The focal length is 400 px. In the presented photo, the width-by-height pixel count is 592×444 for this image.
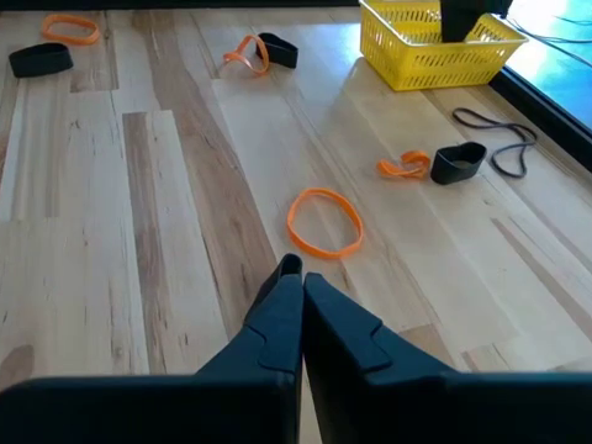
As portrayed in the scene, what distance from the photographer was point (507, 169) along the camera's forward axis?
1.224 ft

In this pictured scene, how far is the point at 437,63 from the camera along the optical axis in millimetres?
419

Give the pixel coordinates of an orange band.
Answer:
[324,222]

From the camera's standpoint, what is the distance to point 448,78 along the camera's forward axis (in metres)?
0.442

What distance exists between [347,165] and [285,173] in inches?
2.17

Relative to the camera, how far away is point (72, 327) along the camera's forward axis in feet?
0.699

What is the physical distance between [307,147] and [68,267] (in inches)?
8.25

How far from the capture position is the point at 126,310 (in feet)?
0.739

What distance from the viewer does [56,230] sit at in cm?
25.2

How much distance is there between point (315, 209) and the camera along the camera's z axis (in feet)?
0.993

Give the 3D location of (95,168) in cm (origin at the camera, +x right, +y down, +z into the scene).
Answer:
(-15.3, -4.1, 29.5)

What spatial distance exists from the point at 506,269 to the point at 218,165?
0.741 ft

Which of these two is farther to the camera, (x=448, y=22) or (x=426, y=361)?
(x=448, y=22)

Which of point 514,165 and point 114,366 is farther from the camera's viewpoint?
point 514,165

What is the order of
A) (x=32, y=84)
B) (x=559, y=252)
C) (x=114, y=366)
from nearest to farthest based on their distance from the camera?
(x=114, y=366), (x=559, y=252), (x=32, y=84)

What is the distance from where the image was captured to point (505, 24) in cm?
45.2

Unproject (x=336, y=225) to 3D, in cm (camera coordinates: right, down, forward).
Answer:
(2.9, 0.2, 29.6)

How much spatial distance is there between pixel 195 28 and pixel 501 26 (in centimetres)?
34.7
